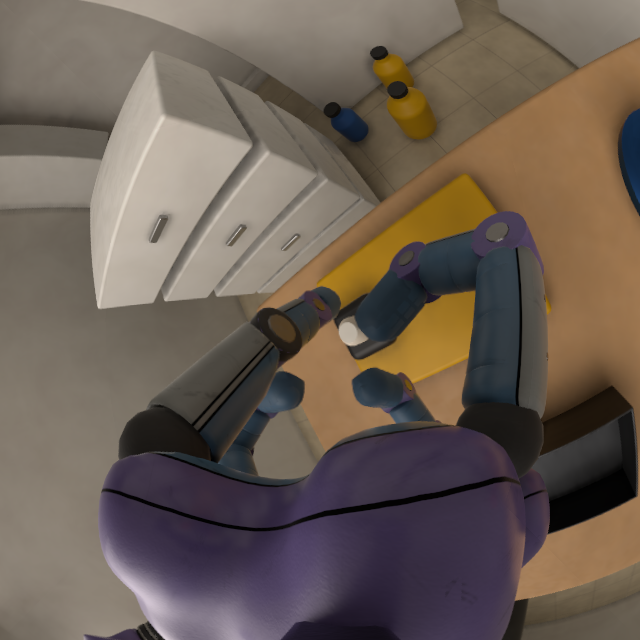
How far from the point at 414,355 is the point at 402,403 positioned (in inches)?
5.10

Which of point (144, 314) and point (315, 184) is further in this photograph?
point (144, 314)

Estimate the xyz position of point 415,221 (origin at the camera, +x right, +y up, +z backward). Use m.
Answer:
(0.097, 0.100, -0.253)

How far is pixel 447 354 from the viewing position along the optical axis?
9.91 inches

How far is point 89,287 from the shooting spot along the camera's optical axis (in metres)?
1.024

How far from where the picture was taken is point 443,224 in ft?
0.778

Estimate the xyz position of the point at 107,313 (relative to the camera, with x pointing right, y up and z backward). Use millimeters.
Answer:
(-1043, 32, -1059)

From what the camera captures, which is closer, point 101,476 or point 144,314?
point 101,476

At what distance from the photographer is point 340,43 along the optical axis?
2.341 feet

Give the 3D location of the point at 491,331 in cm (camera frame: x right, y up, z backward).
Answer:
(4.2, -0.3, -5.8)

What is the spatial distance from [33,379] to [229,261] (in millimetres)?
1004

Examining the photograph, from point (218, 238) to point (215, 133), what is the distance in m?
0.360

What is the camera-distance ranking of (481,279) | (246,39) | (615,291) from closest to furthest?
(481,279) < (615,291) < (246,39)

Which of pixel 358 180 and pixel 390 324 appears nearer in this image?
pixel 390 324

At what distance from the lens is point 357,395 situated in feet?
0.468

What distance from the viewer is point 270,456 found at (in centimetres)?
135.7

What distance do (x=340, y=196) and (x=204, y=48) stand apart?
1.577 m

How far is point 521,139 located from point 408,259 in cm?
25.3

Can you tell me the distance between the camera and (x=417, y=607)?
0.051ft

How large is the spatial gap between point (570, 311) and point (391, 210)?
225mm

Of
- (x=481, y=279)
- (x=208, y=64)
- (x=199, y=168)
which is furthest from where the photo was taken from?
(x=208, y=64)

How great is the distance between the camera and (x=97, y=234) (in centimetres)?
62.9

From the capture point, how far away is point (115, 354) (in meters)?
1.014
